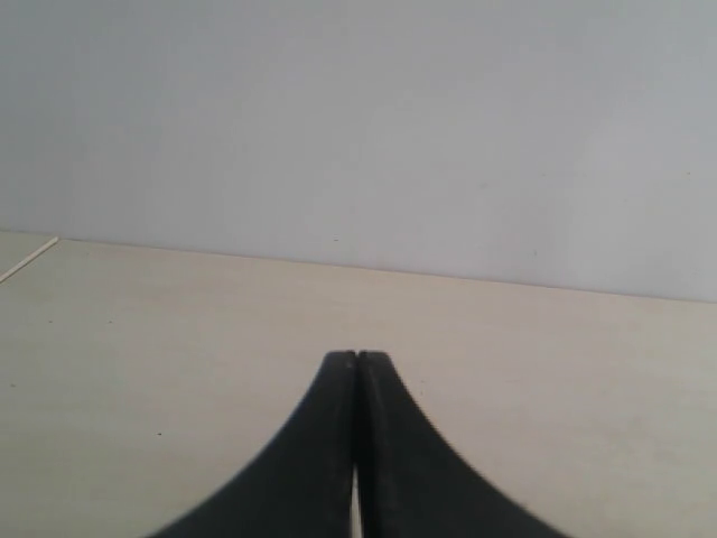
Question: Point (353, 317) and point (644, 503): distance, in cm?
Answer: 30.1 centimetres.

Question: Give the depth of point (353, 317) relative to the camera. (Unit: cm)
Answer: 58.3 centimetres.

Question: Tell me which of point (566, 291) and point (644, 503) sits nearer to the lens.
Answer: Point (644, 503).

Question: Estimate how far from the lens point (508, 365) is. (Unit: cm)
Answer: 52.6 centimetres.

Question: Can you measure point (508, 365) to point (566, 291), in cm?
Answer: 20.6 centimetres.

